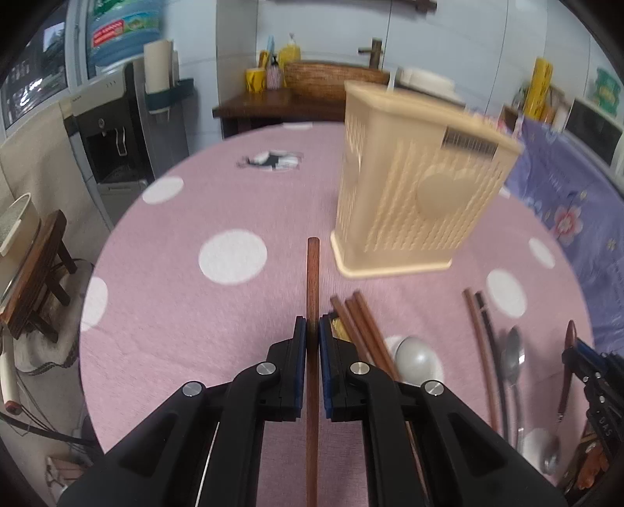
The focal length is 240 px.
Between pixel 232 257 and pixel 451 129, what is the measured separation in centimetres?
21.4

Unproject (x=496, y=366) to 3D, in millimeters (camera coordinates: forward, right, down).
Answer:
(159, 174, 99)

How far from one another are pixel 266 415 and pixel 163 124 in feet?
2.889

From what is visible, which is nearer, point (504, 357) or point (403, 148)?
point (403, 148)

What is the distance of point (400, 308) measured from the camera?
0.202 m

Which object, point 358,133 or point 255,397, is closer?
point 255,397

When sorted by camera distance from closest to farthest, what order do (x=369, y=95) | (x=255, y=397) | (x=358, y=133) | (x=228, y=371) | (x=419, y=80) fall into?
(x=255, y=397) < (x=369, y=95) < (x=358, y=133) < (x=228, y=371) < (x=419, y=80)

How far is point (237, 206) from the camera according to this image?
0.915 ft

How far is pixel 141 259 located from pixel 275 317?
16.8cm

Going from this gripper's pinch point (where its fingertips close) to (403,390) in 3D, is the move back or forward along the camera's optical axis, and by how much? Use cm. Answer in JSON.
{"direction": "back", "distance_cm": 6.1}

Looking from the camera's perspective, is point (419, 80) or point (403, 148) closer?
point (403, 148)

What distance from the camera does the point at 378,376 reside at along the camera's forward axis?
0.239 feet

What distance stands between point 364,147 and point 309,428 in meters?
0.168

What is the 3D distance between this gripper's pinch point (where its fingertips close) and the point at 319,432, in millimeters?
82

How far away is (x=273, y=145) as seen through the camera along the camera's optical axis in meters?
0.401

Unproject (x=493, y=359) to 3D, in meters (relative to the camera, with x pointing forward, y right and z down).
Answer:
(0.165, 0.173, 0.093)

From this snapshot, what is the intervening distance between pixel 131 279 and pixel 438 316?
1.018ft

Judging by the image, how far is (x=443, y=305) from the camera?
0.205 metres

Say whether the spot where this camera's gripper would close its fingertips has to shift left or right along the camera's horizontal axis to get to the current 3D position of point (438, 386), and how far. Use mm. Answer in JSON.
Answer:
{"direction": "right", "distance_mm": 41}

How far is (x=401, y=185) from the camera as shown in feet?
0.478

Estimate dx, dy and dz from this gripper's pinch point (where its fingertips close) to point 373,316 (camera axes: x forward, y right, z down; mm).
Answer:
(63, 51, 11)

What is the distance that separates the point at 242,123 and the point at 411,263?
0.743 metres

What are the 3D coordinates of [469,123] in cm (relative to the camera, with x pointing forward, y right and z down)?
(10.9, 10.0, -8.8)

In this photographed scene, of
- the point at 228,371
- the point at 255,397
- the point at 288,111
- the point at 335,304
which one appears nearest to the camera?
the point at 255,397

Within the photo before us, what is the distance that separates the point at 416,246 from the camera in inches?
7.88

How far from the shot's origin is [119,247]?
225mm

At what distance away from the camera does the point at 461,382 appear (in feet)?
0.509
